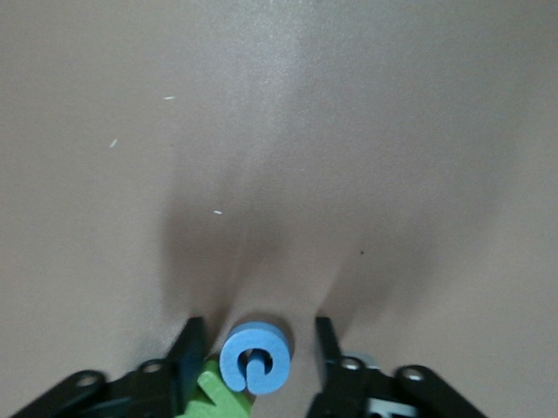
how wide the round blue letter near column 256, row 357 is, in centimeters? 3.1 centimeters.
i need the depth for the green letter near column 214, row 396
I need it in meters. 0.149 meters.
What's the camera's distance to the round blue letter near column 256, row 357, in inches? 5.8 inches.
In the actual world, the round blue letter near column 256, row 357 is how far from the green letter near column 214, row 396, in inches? 1.0 inches.
